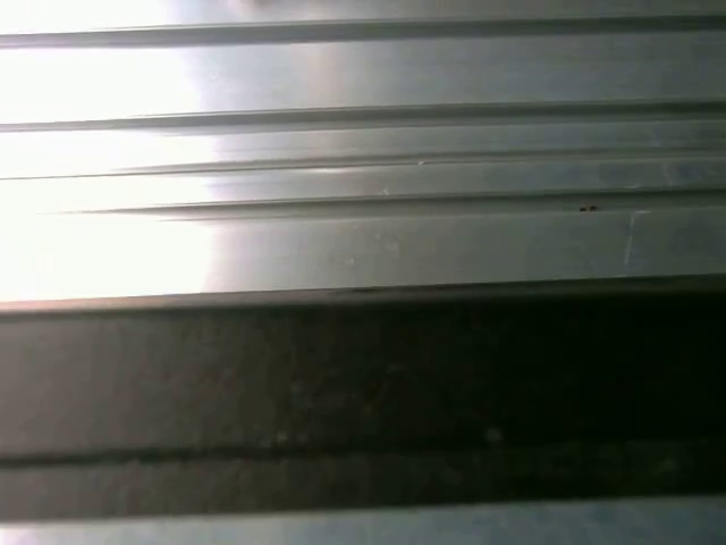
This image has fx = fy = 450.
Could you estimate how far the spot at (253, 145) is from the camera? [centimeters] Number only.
20.3
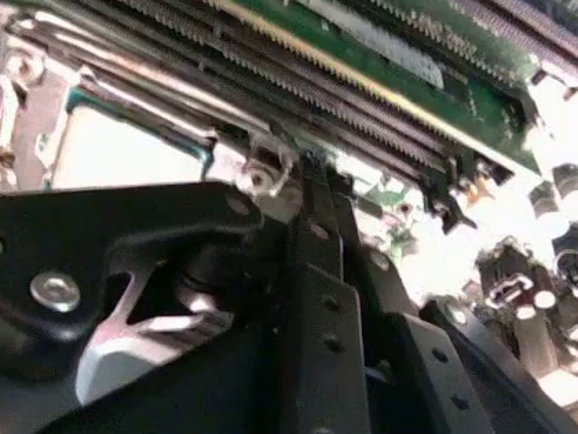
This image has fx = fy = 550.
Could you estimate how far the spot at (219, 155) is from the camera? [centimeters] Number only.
15.3
